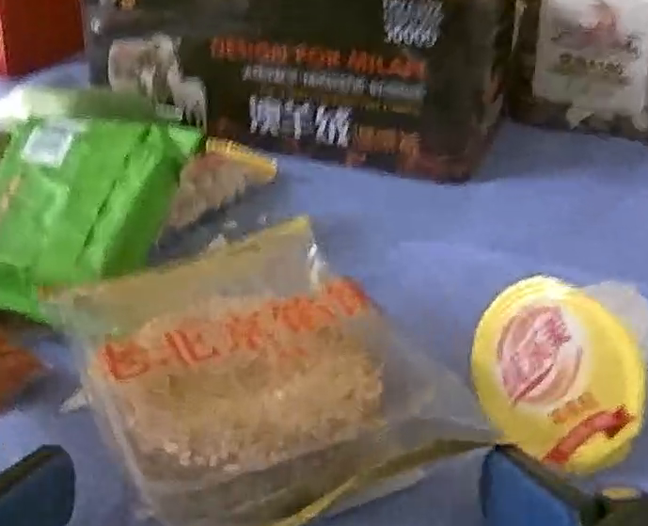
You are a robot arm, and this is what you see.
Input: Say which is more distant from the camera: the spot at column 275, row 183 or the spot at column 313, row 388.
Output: the spot at column 275, row 183
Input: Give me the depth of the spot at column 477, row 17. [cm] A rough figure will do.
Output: 27 cm
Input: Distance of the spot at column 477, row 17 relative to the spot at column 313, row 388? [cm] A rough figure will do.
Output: 19 cm
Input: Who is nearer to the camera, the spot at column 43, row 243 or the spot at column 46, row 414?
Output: the spot at column 46, row 414
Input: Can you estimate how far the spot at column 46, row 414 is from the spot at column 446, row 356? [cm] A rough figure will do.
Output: 11 cm
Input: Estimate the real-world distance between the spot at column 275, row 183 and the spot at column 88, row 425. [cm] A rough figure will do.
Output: 15 cm
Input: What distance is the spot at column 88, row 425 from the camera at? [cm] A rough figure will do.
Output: 18 cm
